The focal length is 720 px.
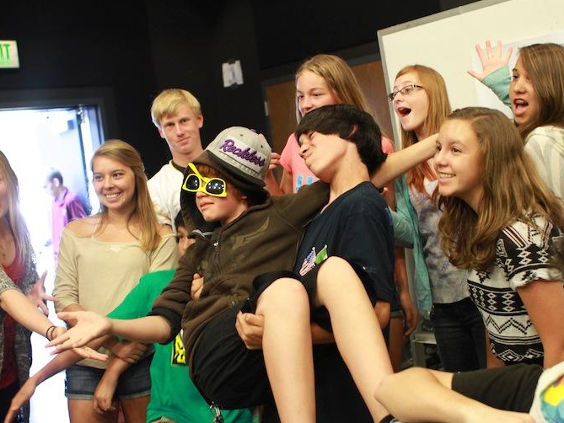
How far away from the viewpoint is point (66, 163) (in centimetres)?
688

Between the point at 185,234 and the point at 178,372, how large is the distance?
62cm

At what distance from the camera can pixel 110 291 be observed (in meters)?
2.84

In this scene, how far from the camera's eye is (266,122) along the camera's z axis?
6.63 m

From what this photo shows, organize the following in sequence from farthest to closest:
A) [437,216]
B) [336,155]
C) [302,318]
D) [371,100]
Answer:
[371,100] > [437,216] > [336,155] > [302,318]

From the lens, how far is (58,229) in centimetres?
670

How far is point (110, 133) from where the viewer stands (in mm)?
6529

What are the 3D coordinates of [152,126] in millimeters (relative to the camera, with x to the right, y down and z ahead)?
(-1204, -786, 6739)

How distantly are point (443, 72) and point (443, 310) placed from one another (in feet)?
4.63

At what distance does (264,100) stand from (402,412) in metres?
5.31

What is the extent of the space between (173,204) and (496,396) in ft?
6.96

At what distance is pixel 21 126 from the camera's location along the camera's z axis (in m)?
6.86

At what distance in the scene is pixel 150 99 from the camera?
6767mm

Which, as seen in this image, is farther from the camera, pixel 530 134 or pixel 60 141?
pixel 60 141

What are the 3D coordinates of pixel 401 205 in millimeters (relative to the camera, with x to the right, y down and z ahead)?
(470, -25, 2830)

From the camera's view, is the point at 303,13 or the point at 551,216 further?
the point at 303,13

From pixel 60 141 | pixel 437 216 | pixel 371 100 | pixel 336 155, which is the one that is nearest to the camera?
pixel 336 155

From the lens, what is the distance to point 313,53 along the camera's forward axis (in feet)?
20.0

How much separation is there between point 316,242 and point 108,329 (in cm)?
71

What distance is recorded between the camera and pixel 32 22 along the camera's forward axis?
613cm

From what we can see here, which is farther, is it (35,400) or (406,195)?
(35,400)

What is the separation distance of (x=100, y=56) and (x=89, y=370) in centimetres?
432

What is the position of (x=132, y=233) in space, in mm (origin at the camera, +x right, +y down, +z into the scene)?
(-601, 90, 2928)
